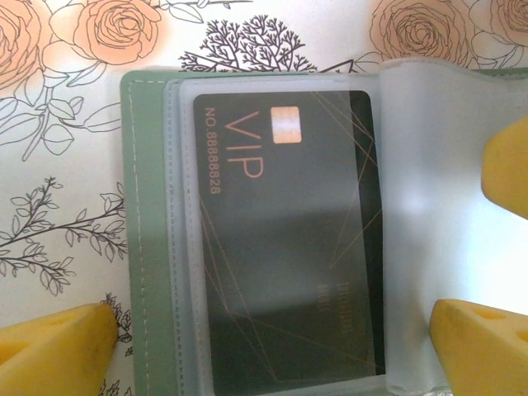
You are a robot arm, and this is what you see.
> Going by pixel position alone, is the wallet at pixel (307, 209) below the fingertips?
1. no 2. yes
1.
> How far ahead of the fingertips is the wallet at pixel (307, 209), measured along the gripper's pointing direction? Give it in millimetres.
13 mm
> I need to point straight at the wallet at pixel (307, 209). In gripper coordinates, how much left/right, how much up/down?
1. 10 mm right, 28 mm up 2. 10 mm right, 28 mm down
1.
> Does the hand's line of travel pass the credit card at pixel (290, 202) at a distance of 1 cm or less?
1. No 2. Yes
1.
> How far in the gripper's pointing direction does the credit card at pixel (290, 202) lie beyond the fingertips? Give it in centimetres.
1.4 cm
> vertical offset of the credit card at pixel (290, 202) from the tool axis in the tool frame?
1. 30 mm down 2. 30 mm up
2.
